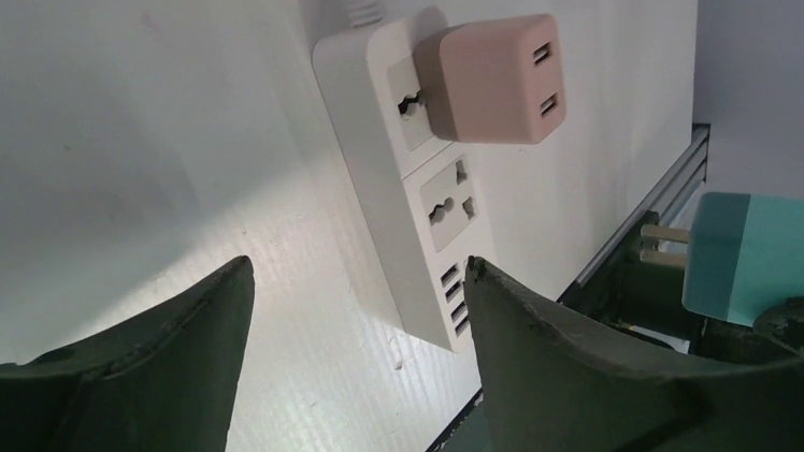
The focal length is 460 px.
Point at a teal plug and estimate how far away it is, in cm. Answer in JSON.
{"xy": [748, 263], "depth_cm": 14.1}
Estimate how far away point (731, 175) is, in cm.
60.4
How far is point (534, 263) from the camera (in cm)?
33.4
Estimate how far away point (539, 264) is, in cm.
33.7
